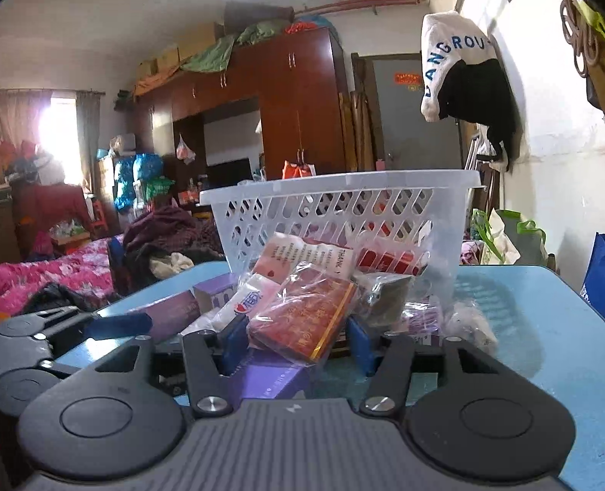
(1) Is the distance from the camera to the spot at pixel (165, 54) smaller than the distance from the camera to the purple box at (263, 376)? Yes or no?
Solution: no
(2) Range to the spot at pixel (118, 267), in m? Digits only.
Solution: 0.957
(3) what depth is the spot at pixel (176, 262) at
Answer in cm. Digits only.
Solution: 103.7
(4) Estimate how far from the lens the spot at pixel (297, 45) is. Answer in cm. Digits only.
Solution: 225.2
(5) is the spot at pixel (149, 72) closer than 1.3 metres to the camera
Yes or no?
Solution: no
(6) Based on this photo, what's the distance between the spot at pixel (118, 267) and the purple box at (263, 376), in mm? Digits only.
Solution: 1099
